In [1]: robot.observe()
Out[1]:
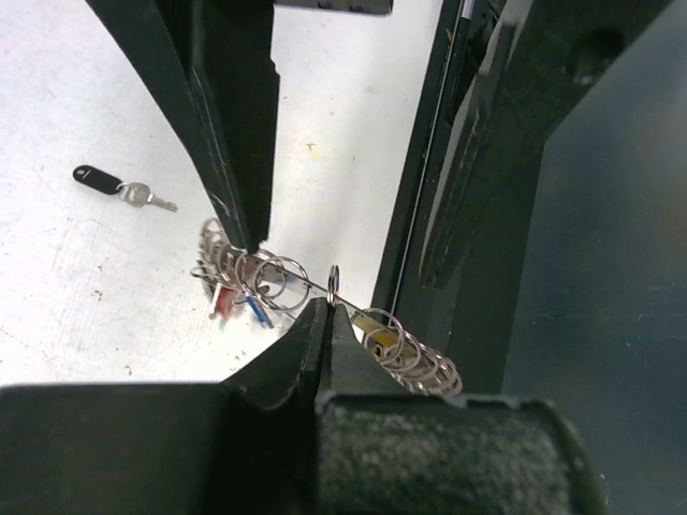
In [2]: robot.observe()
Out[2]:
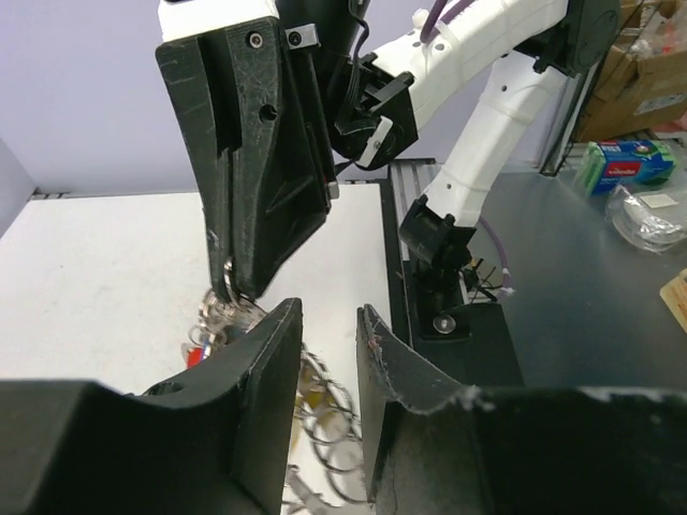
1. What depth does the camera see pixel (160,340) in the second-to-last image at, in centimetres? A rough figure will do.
Roughly 41 centimeters from the viewpoint.
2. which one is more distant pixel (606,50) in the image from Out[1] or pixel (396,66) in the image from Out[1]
Looks like pixel (396,66) in the image from Out[1].
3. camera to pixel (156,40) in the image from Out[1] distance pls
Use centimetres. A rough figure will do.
Its depth is about 9 centimeters.
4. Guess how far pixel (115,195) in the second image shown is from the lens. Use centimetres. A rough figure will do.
About 83 centimeters from the camera.
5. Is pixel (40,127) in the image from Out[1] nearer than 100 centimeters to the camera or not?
Yes.
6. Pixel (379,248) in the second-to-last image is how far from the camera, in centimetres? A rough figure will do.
It's about 46 centimeters away.
